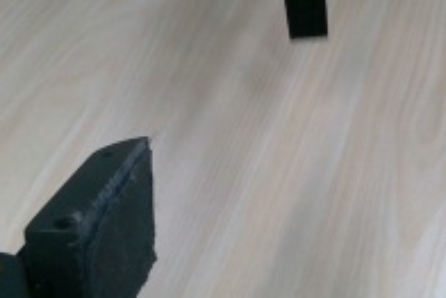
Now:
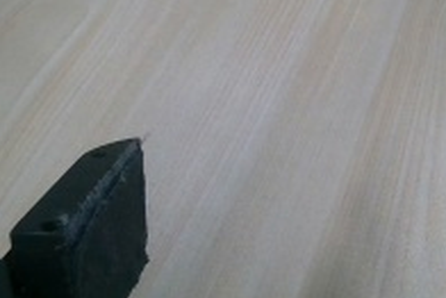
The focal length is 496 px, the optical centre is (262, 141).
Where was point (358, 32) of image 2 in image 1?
[320, 121]
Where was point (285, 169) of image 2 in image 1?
[261, 247]
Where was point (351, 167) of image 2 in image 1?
[316, 243]
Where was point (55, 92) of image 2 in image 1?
[62, 182]
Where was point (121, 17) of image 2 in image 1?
[116, 110]
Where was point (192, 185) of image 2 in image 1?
[183, 264]
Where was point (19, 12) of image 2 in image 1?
[25, 107]
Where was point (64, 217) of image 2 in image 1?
on the gripper
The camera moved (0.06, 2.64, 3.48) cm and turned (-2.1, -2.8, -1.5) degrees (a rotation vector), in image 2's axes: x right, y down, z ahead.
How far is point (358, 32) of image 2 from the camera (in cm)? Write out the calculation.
Match in image 1: (320, 121)
Lens distortion: small
Without the rotation = (320, 121) rotated by (2.1, 2.8, 1.5) degrees = (346, 104)
Parallax in y = 104 - 32 = 72 px
Pixels from centre = 104 - 141 = -37 px
Depth = (focal length · move down - pixels from centre · move ahead) / parallax = (496 · 2.64 - (-37) · 3.48) / 72 = (1309.44 - (-128.76)) / 72 = 1438.2 / 72 = 20.0 cm
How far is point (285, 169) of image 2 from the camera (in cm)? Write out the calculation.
Match in image 1: (261, 247)
Lens distortion: small
Without the rotation = (261, 247) rotated by (2.1, 2.8, 1.5) degrees = (283, 228)
Parallax in y = 228 - 169 = 59 px
Pixels from centre = 228 - 141 = 87 px
Depth = (focal length · move down - pixels from centre · move ahead) / parallax = (496 · 2.64 - 87 · 3.48) / 59 = (1309.44 - 302.76) / 59 = 1006.68 / 59 = 17.1 cm
